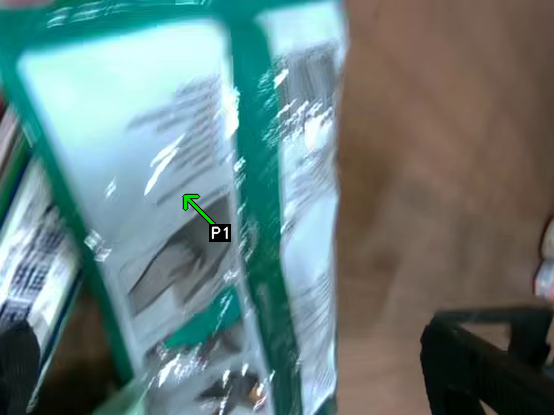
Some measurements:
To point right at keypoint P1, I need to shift 1.5 cm left and 1.9 cm up.
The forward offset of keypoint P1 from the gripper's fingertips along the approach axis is 4.6 cm.
